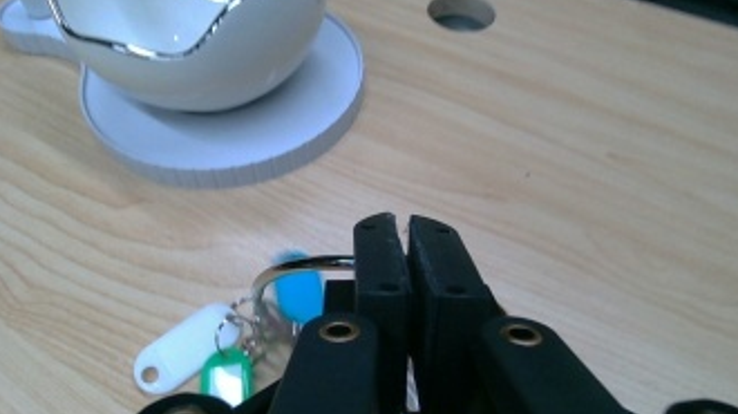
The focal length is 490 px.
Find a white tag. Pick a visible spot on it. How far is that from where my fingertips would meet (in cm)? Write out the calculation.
Where the fingertips would meet: pixel (399, 267), depth ≈ 11.2 cm
White tag: pixel (168, 361), depth ≈ 20.6 cm
Forward = object depth − fingertip depth = 20.6 − 11.2 = 9.4 cm
Right of the fingertips ≈ -9.1 cm
Down from the fingertips ≈ 4.6 cm
Straight-line distance = √(forward² + right² + down²) = √(9.4² + (-9.1)² + 4.6²) = 13.9 cm
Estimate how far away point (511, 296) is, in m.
0.227
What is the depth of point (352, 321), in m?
0.077
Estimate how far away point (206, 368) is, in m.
0.202
